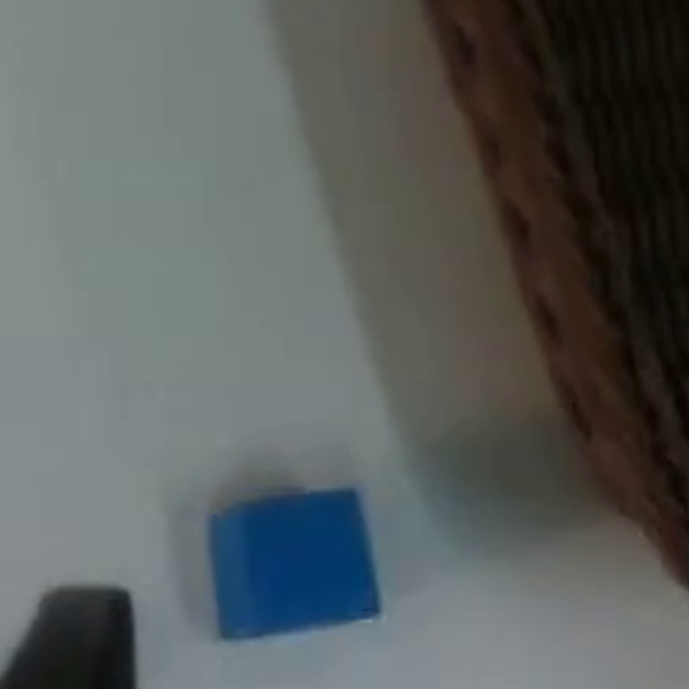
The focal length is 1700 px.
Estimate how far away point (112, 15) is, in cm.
42.9
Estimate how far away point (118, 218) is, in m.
0.412
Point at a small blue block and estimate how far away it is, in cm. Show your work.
Pixel: (293, 562)
Edge pixels: (214, 575), (367, 550)
Span in pixels = √((367 − 214)² + (575 − 550)²) = 155 px
Physical span ≈ 3.5 cm
Distance from the camera = focal length × physical span ÷ span in pixels = 1700 × 3.5 ÷ 155 = 38.4 cm
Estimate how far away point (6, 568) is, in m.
0.381
